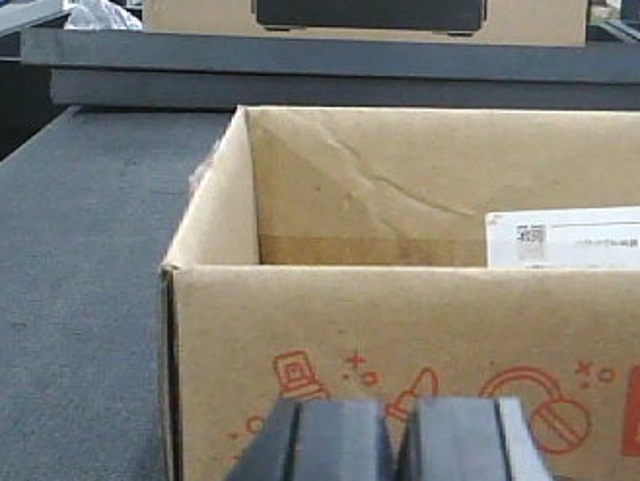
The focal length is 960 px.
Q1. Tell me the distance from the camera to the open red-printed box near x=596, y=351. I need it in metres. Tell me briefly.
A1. It's roughly 0.216m from the lens.

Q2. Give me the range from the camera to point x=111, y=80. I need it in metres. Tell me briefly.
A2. The depth is 1.005m.

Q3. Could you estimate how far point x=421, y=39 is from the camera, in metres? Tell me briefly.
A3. 1.048m.

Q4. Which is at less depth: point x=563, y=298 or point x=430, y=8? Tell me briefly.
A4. Closer: point x=563, y=298

